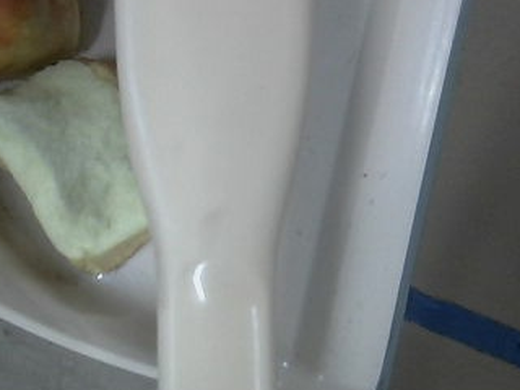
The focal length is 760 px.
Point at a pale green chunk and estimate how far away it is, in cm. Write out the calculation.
Pixel: (67, 176)
Endpoints: (31, 77), (97, 276)
Size in the image = √((97 - 31)² + (276 - 77)²) = 210 px
Actual size ≈ 6.0 cm
Distance from the camera = focal length · actual size / size in the image = 760 · 6.0 / 210 = 21.7 cm
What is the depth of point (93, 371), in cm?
24.9
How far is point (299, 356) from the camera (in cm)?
24.1
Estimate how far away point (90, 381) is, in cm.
25.0
